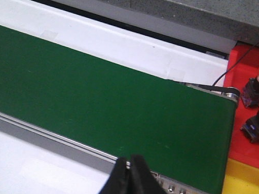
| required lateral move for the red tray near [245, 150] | Right. |
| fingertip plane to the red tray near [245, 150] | 257 millimeters. |
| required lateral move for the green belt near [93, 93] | Left. |
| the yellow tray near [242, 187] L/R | Right. |
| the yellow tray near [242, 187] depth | 369 millimeters. |
